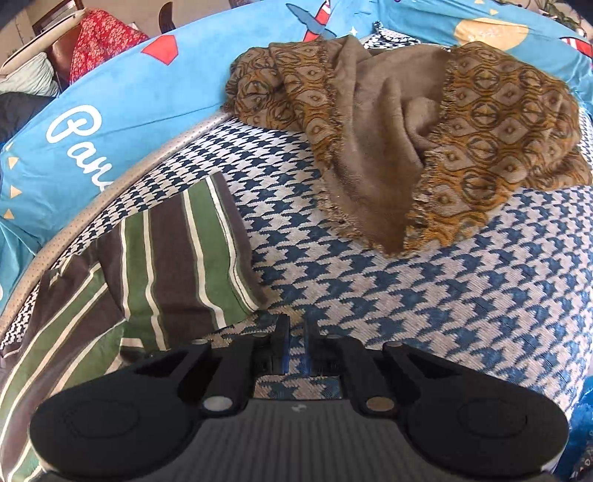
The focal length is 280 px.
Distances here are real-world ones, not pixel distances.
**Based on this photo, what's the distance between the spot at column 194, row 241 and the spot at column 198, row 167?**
~11.6 centimetres

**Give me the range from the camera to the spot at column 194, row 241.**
~22.5 centimetres

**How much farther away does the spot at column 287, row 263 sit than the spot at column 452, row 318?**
~5.4 centimetres

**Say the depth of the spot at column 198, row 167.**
~29.3 centimetres

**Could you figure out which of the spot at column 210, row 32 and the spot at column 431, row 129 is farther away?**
the spot at column 210, row 32

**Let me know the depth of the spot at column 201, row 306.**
~18.8 centimetres

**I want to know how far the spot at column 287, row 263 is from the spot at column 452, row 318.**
~12.1 centimetres

